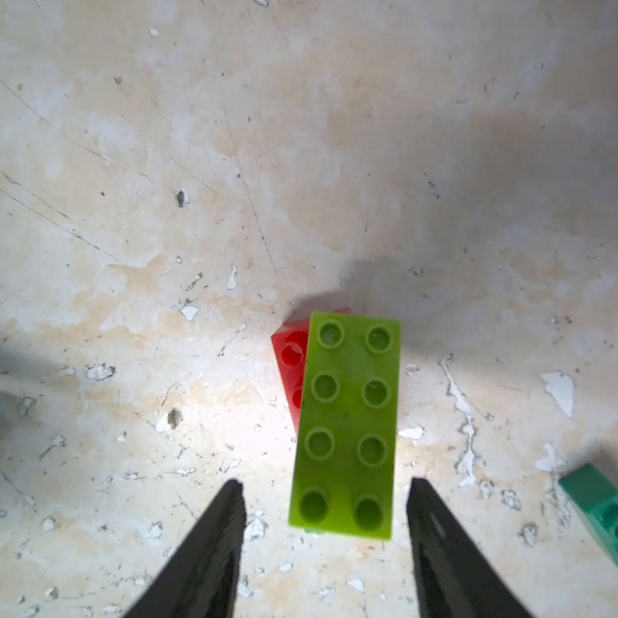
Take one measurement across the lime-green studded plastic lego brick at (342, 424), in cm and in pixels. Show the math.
Actual span ≈ 2.9 cm
Edges: (300, 420), (395, 430)
Apparent span = √((395 − 300)² + (430 − 420)²) = 96 px
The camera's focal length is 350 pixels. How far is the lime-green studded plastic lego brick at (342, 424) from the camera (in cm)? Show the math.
Depth = focal length × actual span ÷ apparent span = 350 × 2.9 ÷ 96 = 10.6 cm
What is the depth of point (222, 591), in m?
0.079
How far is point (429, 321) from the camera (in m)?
0.146
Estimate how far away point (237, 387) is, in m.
0.157
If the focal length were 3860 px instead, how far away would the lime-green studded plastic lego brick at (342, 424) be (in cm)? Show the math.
Depth = focal length × actual span ÷ apparent span = 3860 × 2.9 ÷ 96 = 116.6 cm
